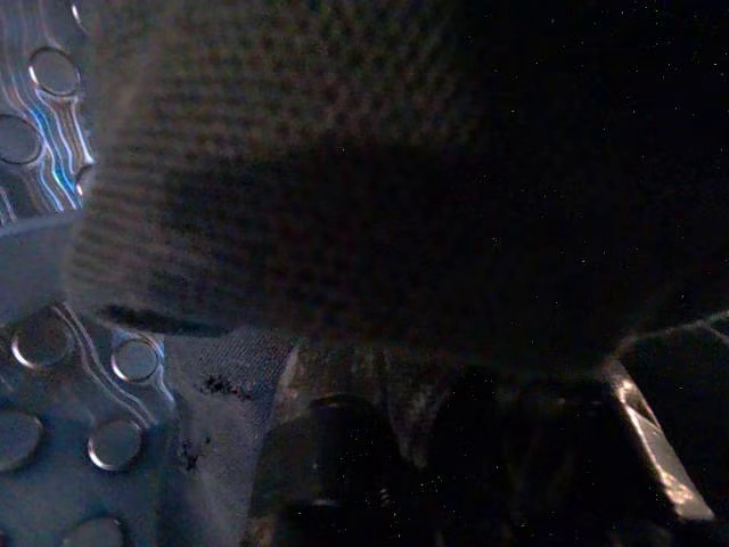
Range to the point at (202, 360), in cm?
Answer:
Roughly 10.1 cm.
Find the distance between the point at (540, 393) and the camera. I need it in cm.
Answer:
Roughly 6.1 cm.
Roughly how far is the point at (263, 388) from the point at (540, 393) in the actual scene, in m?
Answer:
Roughly 0.057 m.
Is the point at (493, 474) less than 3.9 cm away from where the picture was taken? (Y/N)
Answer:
N.
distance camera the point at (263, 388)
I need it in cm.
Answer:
Roughly 9.6 cm.
